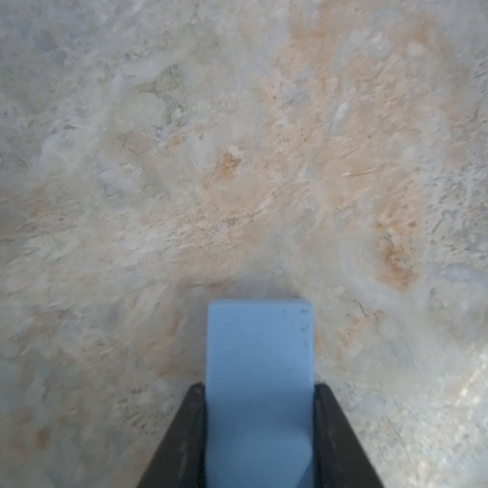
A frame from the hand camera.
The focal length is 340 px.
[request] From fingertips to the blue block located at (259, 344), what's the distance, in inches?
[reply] 0.6in away.
